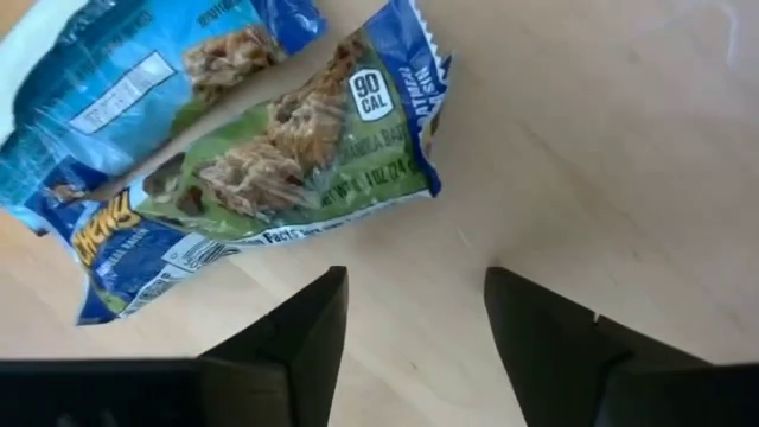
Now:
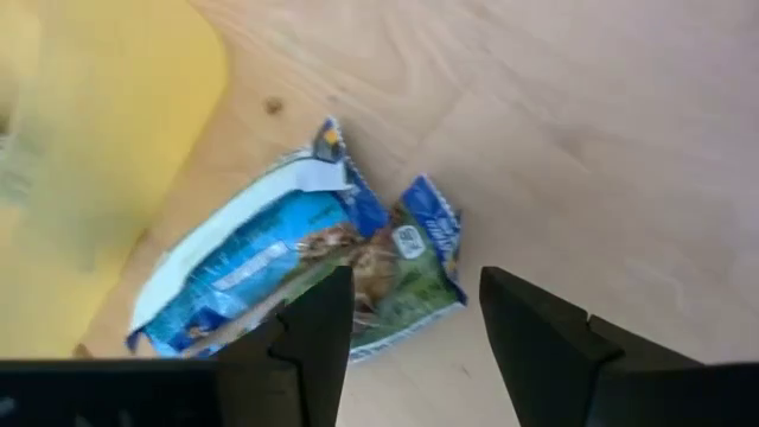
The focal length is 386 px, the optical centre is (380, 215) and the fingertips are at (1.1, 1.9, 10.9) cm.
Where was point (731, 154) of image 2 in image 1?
out of view
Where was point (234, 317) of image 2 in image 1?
[117, 174]
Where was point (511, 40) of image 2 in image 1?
out of view
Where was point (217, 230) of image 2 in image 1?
[43, 30]
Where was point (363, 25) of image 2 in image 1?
out of view
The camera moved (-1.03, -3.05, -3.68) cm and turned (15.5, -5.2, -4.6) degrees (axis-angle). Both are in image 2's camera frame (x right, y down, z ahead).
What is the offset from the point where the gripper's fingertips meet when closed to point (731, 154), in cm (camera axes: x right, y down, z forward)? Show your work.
Same point in image 1: out of view, so can't triangulate
Depth: about 9.8 cm
Right of the camera = (x - centre x) * depth / focal length = (731 - 380) * 9.8 / 386 = 8.9 cm
Down from the camera = (y - centre y) * depth / focal length = (154 - 215) * 9.8 / 386 = -1.5 cm
Offset = (right, down, depth) - fingertips = (8.9, -1.5, 9.8) - (1.1, 1.9, 10.9) = (7.8, -3.4, -1.1) cm
Between the fingers? no
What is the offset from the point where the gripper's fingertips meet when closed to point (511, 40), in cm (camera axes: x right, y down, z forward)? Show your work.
Same point in image 1: out of view, so can't triangulate
Depth: about 11.1 cm
Right of the camera = (x - centre x) * depth / focal length = (511 - 380) * 11.1 / 386 = 3.8 cm
Down from the camera = (y - centre y) * depth / focal length = (40 - 215) * 11.1 / 386 = -5.0 cm
Offset = (right, down, depth) - fingertips = (3.8, -5.0, 11.1) - (1.1, 1.9, 10.9) = (2.7, -6.9, 0.2) cm
Between the fingers? no
